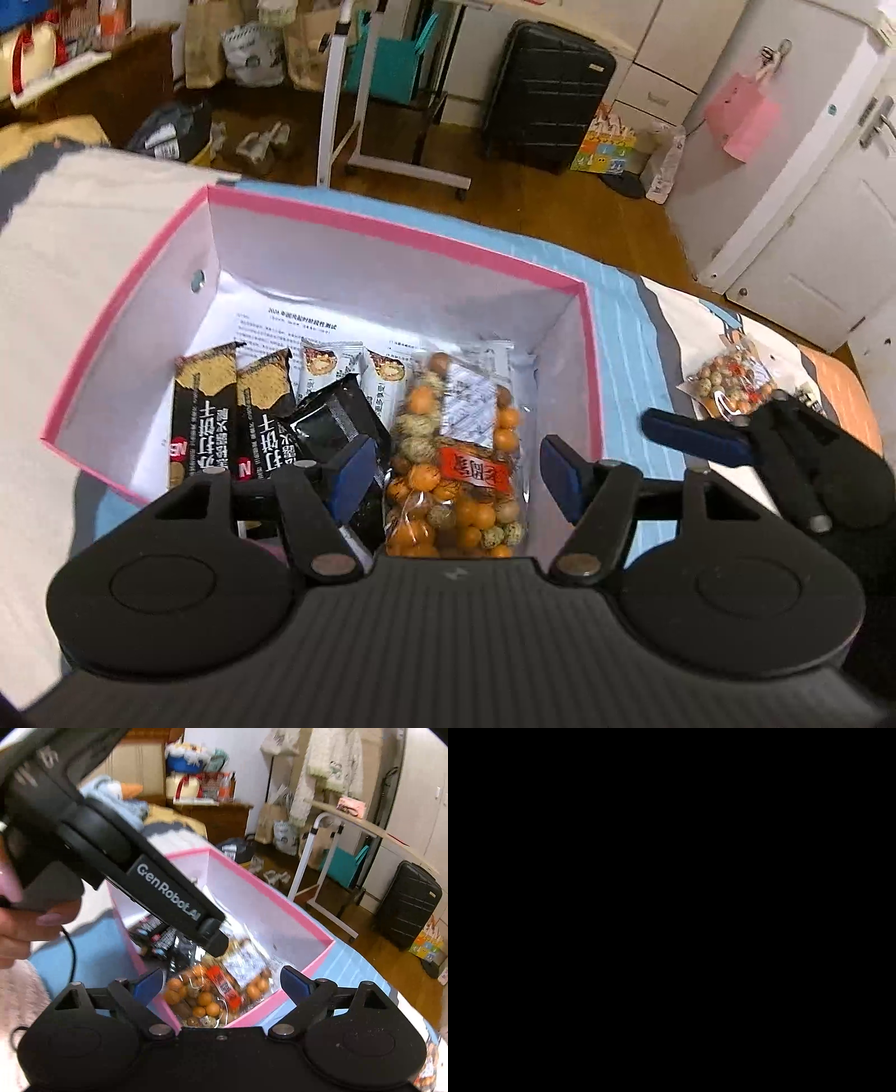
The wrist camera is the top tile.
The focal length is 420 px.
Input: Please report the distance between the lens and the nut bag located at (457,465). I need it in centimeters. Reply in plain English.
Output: The nut bag located at (457,465) lies at roughly 24 centimeters from the camera.
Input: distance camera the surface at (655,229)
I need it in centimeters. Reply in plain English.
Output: Looking through the camera, the surface at (655,229) is about 143 centimeters away.
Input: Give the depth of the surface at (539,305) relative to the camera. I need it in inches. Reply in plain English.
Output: In camera coordinates, the surface at (539,305) has a depth of 12 inches.
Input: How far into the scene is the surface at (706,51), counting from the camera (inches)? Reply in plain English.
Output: The z-distance from the camera to the surface at (706,51) is 43 inches.
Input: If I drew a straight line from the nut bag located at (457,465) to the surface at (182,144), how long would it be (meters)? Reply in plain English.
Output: The segment joining the nut bag located at (457,465) and the surface at (182,144) has a length of 0.87 meters.
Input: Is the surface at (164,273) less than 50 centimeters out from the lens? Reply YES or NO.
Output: YES.
